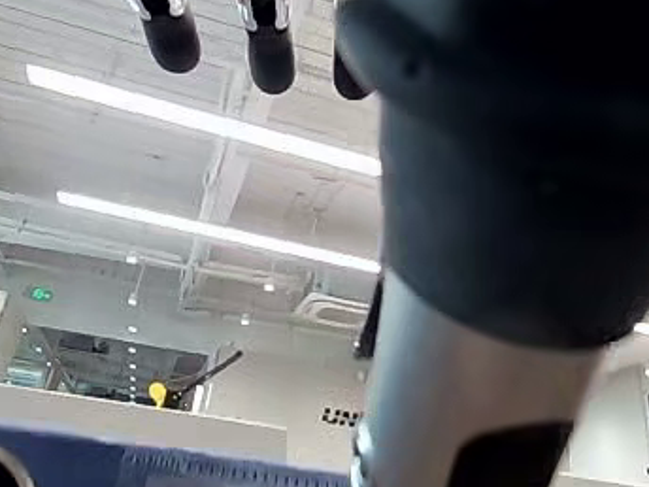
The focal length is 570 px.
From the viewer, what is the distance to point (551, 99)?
0.153 ft

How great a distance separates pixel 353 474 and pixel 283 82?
0.140 m

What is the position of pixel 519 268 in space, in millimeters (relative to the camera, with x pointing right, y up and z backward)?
(20, -3, -60)

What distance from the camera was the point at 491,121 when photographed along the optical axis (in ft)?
0.162

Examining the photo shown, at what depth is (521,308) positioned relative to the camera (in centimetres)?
6.3

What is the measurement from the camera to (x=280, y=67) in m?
0.189

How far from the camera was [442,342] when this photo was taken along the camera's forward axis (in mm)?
69

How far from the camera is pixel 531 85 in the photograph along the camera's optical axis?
47 mm

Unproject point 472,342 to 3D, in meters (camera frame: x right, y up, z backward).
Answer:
(0.017, -0.011, -0.067)

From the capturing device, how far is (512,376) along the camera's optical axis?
0.069 m

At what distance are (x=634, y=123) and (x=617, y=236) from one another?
0.013 m

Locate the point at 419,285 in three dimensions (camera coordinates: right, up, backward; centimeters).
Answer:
(1.1, -0.5, -6.6)

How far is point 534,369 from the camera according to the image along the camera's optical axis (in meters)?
0.068

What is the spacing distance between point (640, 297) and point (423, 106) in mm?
33

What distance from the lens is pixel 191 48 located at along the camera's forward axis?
174 mm
